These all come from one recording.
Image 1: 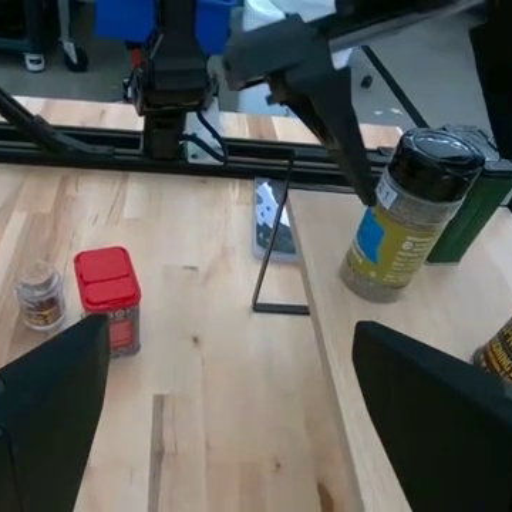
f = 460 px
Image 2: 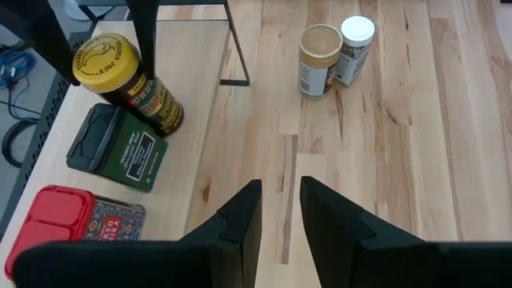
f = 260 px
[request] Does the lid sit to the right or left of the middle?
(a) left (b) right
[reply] a
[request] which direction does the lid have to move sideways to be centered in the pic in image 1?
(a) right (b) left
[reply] b
